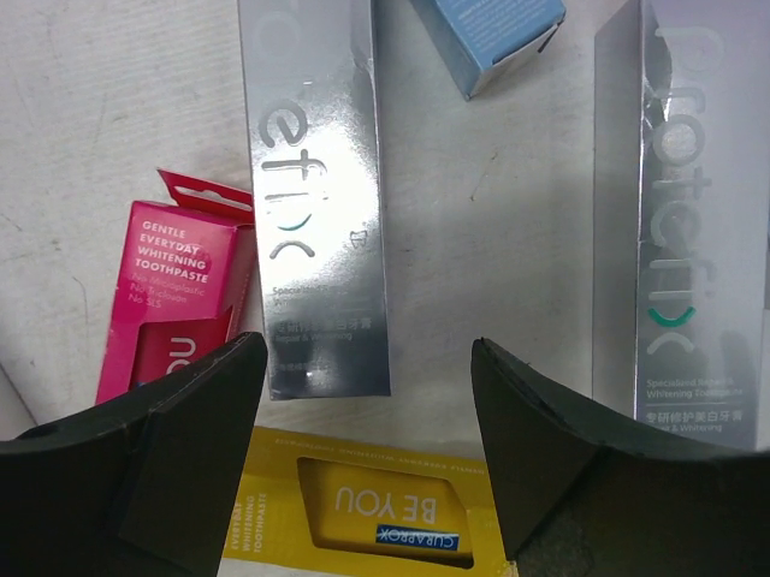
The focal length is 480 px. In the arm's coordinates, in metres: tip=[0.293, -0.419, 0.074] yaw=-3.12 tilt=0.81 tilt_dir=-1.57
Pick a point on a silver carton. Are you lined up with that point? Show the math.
Silver carton: pixel (308, 48)
Spot straight below the gripper: (367, 341)
Error right in the picture ≈ -0.019 m
Error up in the picture ≈ 0.094 m
Picture right, in the arm's axes = (cos(yaw), sin(yaw)) = (cos(-3.12), sin(-3.12)) = (-1.000, -0.022)
Picture up, in the arm's axes = (-sin(yaw), cos(yaw)) = (0.022, -1.000)
Move = error right × picture right + error up × picture up = -0.019 × (-1.000, -0.022) + 0.094 × (0.022, -1.000) = (0.021, -0.094) m
Goal = tip + move = (0.293, -0.419) + (0.021, -0.094) = (0.314, -0.513) m
Distance to move = √(0.021² + (-0.094)²) = 0.096 m
Lined up (within 0.02 m)? 0.096 ≥ 0.02, so no
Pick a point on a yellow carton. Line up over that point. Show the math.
Yellow carton: pixel (330, 505)
Spot straight below the gripper: (367, 341)
Error right in the picture ≈ -0.015 m
Error up in the picture ≈ -0.070 m
Picture right, in the arm's axes = (cos(yaw), sin(yaw)) = (cos(-3.12), sin(-3.12)) = (-1.000, -0.022)
Picture up, in the arm's axes = (-sin(yaw), cos(yaw)) = (0.022, -1.000)
Move = error right × picture right + error up × picture up = -0.015 × (-1.000, -0.022) + (-0.070) × (0.022, -1.000) = (0.013, 0.070) m
Goal = tip + move = (0.293, -0.419) + (0.013, 0.070) = (0.306, -0.349) m
Distance to move = √(0.013² + 0.070²) = 0.071 m
Lined up before moving (within 0.02 m)? 0.071 ≥ 0.02, so no
